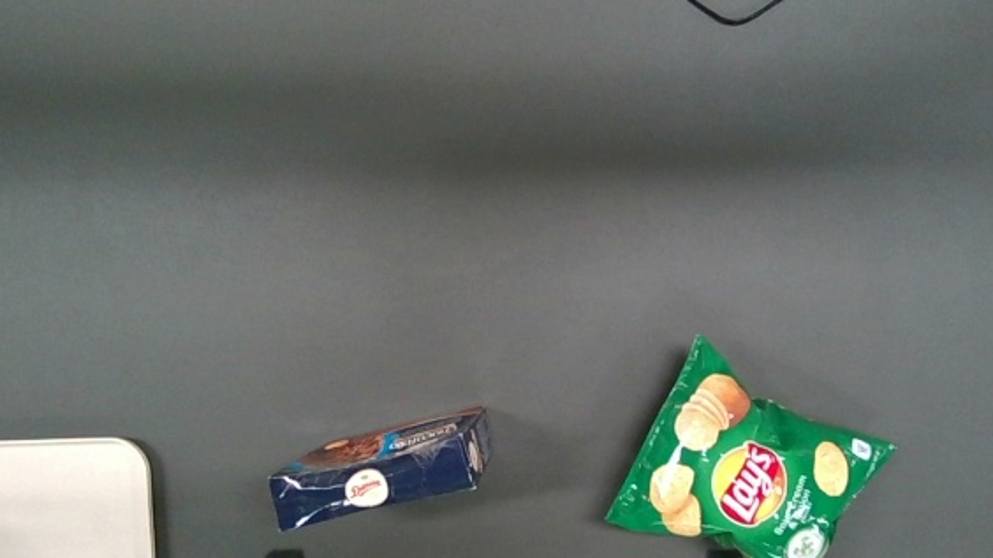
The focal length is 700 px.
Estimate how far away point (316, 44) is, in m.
0.617
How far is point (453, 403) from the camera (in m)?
0.629
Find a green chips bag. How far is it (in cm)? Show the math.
Position in the image: (731, 467)
Edges: (652, 427), (837, 520)
Apparent size = √((837 - 652)² + (520 - 427)²) = 207 px
Physical size ≈ 17.1 cm
Distance = focal length × physical size / apparent size = 700 × 17.1 / 207 = 57.8 cm
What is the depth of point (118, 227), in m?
0.622
